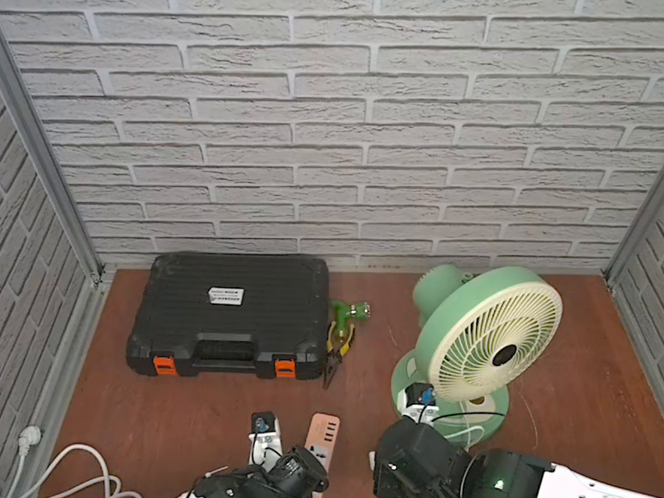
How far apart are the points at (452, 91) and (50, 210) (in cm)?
79.6
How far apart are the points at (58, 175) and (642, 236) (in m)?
1.190
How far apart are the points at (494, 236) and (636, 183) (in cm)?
28.7
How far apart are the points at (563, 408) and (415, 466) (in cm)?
56.6
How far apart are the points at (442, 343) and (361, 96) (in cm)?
47.9
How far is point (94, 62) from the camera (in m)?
0.907
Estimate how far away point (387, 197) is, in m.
1.125
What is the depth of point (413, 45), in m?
0.890
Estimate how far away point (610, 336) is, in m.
1.122
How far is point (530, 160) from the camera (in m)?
1.054
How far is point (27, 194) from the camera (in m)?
1.004
